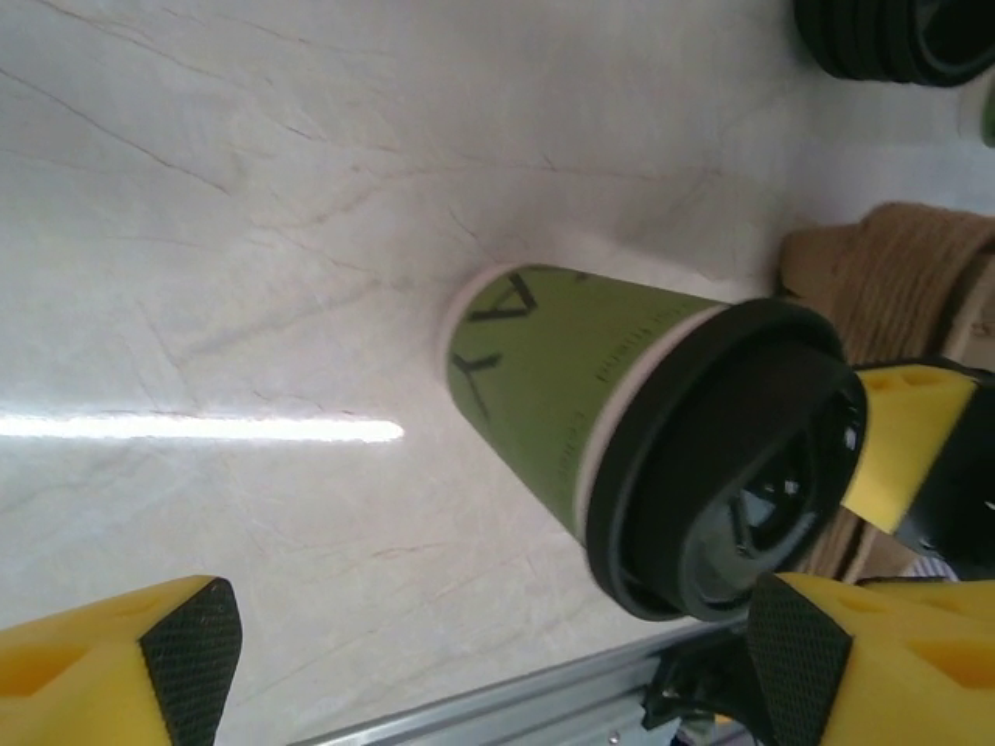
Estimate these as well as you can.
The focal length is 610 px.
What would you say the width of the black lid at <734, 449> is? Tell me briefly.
8.4 centimeters or so.

